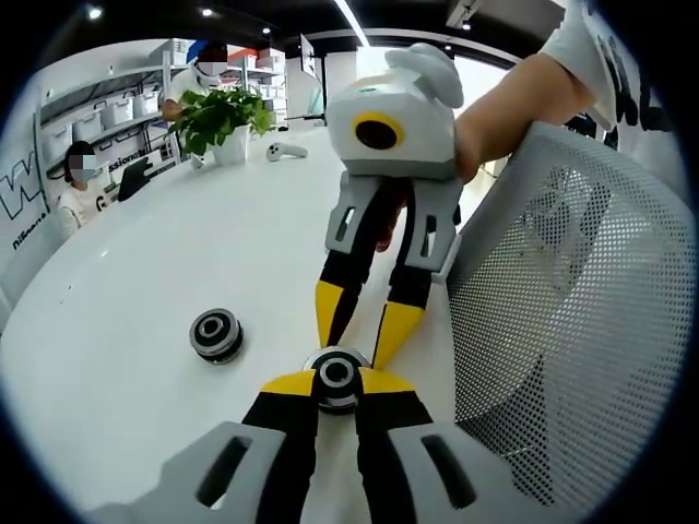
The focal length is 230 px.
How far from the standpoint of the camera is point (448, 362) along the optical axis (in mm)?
145

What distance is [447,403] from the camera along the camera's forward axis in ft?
0.40

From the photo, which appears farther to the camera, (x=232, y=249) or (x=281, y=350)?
(x=232, y=249)

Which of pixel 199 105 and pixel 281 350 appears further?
pixel 199 105

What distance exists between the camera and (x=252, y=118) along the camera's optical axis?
57.3 centimetres

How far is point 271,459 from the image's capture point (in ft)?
0.14

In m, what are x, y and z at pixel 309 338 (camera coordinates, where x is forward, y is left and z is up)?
(0.164, 0.028, -0.053)

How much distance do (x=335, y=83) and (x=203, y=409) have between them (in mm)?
5470

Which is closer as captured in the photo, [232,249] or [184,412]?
[184,412]

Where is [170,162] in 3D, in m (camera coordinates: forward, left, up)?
(1.660, 1.785, 1.063)

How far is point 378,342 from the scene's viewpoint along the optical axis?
0.13 metres

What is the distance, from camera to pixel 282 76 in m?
3.16

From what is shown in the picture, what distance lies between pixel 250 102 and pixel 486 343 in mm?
820

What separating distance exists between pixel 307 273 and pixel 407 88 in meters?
0.18

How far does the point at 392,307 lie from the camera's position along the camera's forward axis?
13.0 cm

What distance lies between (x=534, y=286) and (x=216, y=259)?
316 millimetres

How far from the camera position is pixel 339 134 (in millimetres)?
106
